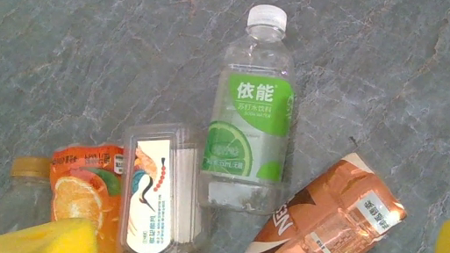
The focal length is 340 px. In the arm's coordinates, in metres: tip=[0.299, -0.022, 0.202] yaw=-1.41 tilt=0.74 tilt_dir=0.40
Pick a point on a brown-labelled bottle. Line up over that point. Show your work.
Brown-labelled bottle: pixel (318, 241)
Where the gripper would land: (308, 213)
Error right in the image ≈ 0.006 m
Error up in the image ≈ -0.016 m
Image right, in the arm's axes = (cos(yaw), sin(yaw)) = (cos(-1.41), sin(-1.41)) = (0.160, -0.987)
Image up, in the arm's axes = (-sin(yaw), cos(yaw)) = (0.987, 0.160)
Move = error right × image right + error up × image up = 0.006 × (0.160, -0.987) + (-0.016) × (0.987, 0.160) = (-0.015, -0.008) m
Goal = tip + move = (0.299, -0.022) + (-0.015, -0.008) = (0.284, -0.030) m
Distance to move = √((-0.015)² + (-0.008)²) = 0.017 m
Lined up to begin with (within 0.02 m)? 0.017 < 0.02, so yes
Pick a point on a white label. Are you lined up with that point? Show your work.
White label: pixel (160, 206)
Where the gripper would land: (308, 213)
Error right in the image ≈ -0.099 m
Error up in the image ≈ 0.005 m
Image right, in the arm's axes = (cos(yaw), sin(yaw)) = (cos(-1.41), sin(-1.41)) = (0.160, -0.987)
Image up, in the arm's axes = (-sin(yaw), cos(yaw)) = (0.987, 0.160)
Move = error right × image right + error up × image up = -0.099 × (0.160, -0.987) + 0.005 × (0.987, 0.160) = (-0.011, 0.099) m
Goal = tip + move = (0.299, -0.022) + (-0.011, 0.099) = (0.288, 0.077) m
Distance to move = √((-0.011)² + 0.099²) = 0.100 m
Lined up (within 0.02 m)? 0.100 ≥ 0.02, so no
